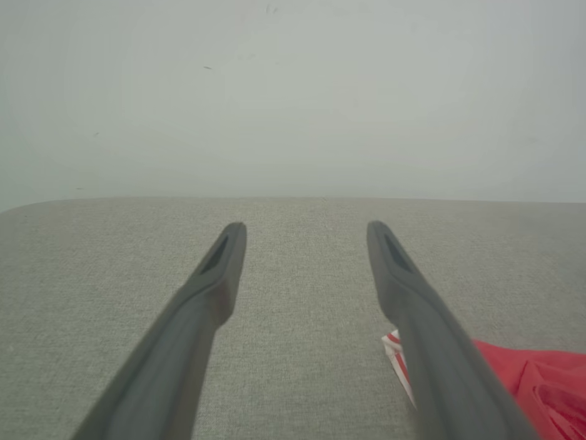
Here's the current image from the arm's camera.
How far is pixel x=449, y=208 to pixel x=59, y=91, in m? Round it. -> About 0.67 m.
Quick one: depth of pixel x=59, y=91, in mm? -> About 539 mm.
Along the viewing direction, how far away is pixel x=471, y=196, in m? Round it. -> About 0.66 m.
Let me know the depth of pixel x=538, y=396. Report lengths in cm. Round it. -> About 18 cm.
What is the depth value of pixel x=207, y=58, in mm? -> About 515 mm.
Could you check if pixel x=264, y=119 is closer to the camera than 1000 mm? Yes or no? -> Yes.
